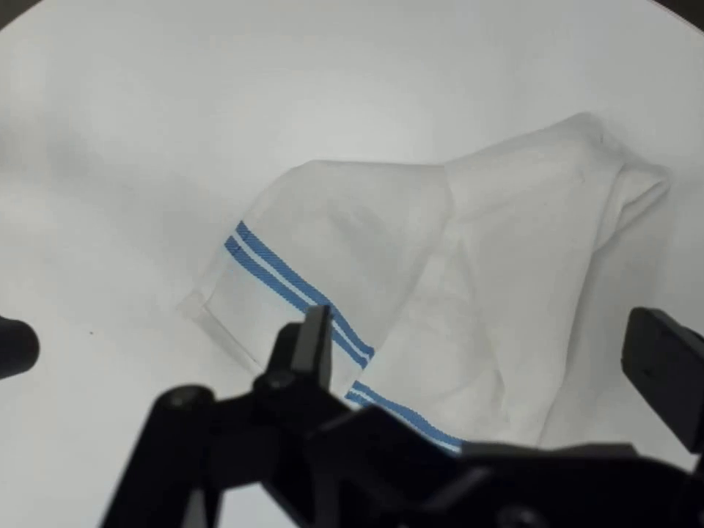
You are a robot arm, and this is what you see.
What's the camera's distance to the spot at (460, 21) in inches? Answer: Roughly 14.4 inches.
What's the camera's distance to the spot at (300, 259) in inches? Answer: Roughly 14.7 inches.
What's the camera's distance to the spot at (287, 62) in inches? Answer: Roughly 15.7 inches.
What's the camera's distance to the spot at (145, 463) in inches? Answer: Roughly 3.7 inches.
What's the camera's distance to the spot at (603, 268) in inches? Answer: Roughly 13.8 inches.
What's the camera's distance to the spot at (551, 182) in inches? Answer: Roughly 12.0 inches.
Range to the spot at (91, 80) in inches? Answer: Roughly 17.2 inches.
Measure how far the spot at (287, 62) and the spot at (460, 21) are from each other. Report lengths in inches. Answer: Roughly 5.0 inches.
